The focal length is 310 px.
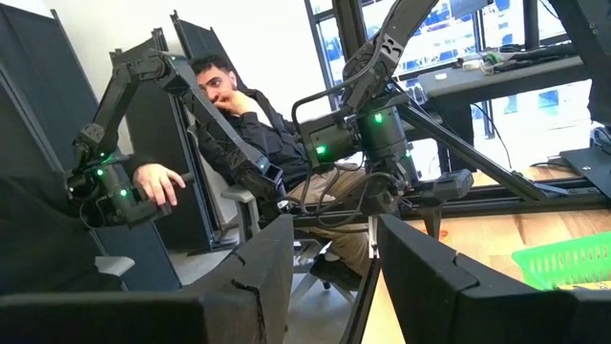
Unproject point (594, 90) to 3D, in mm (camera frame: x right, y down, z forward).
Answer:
(378, -108, 407)

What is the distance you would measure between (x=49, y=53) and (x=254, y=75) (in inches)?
67.27

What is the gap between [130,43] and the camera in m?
1.985

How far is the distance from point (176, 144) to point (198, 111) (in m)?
1.833

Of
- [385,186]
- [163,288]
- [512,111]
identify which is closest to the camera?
[385,186]

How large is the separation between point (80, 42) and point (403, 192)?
2314mm

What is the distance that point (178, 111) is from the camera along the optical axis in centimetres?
214.5

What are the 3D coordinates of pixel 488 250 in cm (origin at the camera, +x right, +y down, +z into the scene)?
(24.3, 10.9, 42.0)

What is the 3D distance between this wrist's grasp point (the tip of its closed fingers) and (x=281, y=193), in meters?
0.517

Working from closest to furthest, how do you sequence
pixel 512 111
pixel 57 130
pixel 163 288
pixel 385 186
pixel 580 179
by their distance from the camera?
pixel 385 186 → pixel 580 179 → pixel 57 130 → pixel 163 288 → pixel 512 111

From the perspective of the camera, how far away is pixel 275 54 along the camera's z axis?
2.856m

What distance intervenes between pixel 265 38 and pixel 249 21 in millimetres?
196

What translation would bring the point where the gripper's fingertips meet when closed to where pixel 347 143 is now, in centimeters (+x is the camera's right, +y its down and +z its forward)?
(4.0, -5.7, 31.8)

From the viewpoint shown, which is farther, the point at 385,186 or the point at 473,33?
the point at 473,33

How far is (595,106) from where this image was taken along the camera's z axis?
418 millimetres

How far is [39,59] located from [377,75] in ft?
4.821

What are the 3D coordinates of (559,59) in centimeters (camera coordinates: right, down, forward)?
(65.2, -29.3, 79.9)

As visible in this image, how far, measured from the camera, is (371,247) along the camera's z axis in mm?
479

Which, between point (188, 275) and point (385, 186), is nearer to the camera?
point (385, 186)

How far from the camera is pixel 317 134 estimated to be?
431 mm

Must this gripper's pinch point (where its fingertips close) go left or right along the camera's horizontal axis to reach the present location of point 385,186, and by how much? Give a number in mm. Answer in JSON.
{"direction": "right", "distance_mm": 84}

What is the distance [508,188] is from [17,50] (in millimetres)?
1624

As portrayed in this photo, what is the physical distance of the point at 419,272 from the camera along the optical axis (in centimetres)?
7.3

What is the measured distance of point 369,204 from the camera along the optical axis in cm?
40.7

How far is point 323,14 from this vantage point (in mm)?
2948

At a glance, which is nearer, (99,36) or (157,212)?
(157,212)

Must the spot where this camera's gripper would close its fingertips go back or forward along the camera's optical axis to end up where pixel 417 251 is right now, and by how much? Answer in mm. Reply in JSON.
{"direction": "back", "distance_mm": 34}
